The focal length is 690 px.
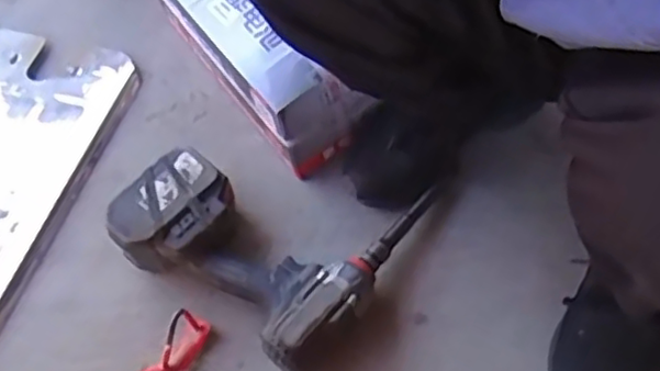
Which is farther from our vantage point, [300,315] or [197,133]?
[197,133]

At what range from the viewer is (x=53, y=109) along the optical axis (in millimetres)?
860

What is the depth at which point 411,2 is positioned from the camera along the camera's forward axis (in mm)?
425

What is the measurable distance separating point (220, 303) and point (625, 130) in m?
0.505

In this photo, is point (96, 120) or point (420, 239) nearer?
point (420, 239)

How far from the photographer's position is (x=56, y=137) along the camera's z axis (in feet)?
2.740

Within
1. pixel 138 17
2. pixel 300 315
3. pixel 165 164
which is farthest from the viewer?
pixel 138 17

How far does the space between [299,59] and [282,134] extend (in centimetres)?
7.6

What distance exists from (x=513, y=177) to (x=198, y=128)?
37.7 cm

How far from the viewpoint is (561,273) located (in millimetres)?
674

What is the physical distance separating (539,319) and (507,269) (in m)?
0.059

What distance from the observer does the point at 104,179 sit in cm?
82.1

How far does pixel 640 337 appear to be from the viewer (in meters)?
0.589

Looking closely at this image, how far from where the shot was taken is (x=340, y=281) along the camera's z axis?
653 mm

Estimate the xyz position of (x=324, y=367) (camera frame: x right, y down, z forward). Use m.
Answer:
(-0.005, 0.176, 0.673)

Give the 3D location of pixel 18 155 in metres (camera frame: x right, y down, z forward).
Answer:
(-0.367, -0.036, 0.832)

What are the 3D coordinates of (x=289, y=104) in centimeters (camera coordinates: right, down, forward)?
(-3.9, -7.8, 67.4)

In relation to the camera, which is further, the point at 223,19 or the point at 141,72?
the point at 141,72

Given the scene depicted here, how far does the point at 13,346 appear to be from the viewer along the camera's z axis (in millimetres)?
716

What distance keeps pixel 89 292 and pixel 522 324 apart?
0.448 metres

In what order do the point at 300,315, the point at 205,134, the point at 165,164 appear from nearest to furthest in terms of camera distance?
the point at 300,315 < the point at 165,164 < the point at 205,134

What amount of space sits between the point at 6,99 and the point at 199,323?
16.12 inches

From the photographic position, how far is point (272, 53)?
2.306ft
